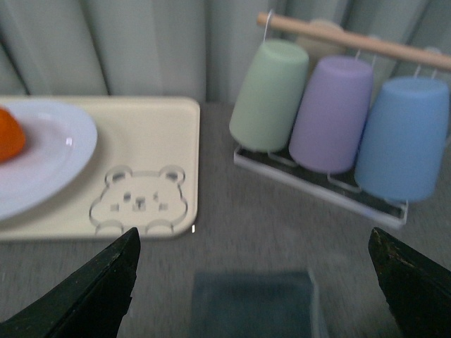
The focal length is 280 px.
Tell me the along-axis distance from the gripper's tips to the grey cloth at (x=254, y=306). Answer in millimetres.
Something like 84 mm.
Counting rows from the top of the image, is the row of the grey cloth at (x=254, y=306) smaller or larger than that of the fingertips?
The row number is larger for the grey cloth at (x=254, y=306).
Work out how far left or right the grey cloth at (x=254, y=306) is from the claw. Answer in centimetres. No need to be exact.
2 cm to the right, roughly.
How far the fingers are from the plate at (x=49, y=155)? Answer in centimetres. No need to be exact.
39 cm.
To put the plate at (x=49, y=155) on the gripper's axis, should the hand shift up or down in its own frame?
You'd move down.
